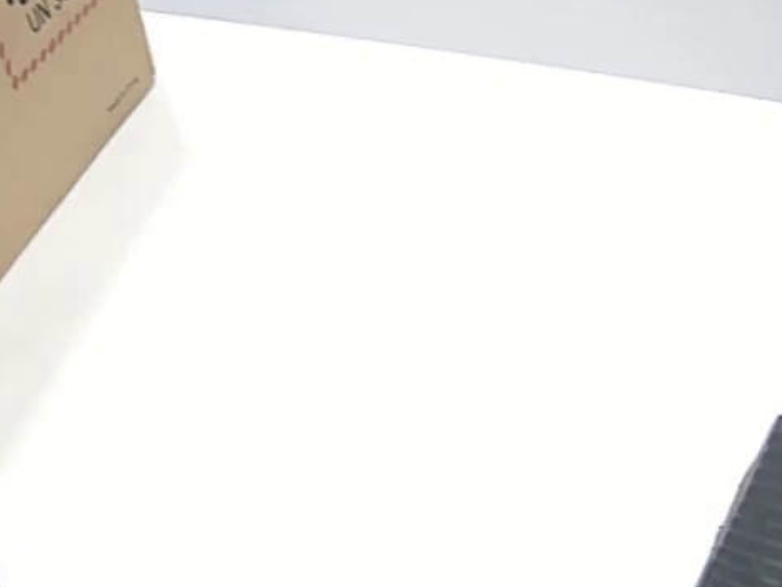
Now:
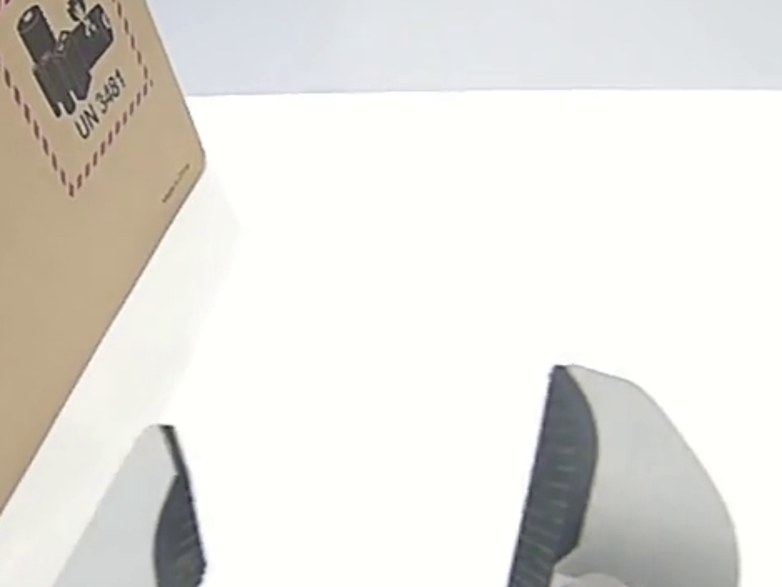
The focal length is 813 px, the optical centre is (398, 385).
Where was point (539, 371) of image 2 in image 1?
[461, 320]
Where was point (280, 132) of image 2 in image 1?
[234, 60]
